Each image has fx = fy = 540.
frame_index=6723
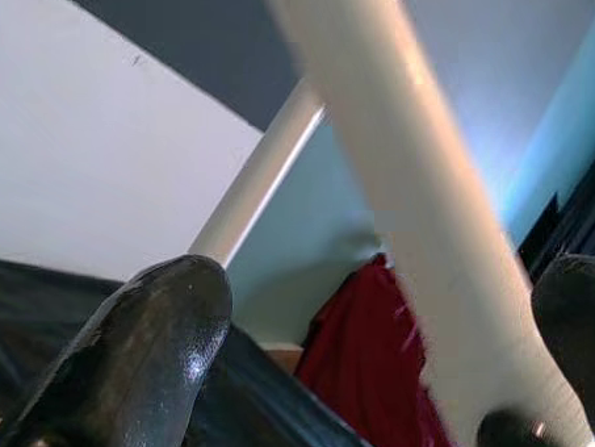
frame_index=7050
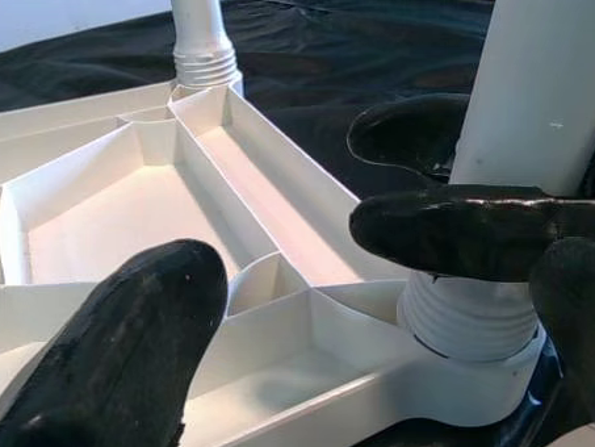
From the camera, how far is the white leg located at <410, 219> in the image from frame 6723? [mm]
~121 millimetres
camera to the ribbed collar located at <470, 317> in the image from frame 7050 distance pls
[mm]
~175 millimetres
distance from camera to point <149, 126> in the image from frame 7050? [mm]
~371 millimetres
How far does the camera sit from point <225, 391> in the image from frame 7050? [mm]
~207 millimetres
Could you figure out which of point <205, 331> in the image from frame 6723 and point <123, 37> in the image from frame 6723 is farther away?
Point <123, 37> in the image from frame 6723
